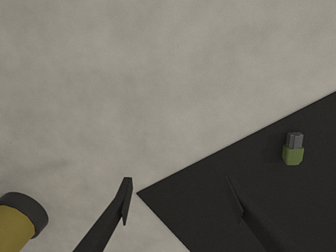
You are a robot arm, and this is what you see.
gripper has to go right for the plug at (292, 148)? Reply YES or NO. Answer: YES
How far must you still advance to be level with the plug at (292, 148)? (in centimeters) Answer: 5.6
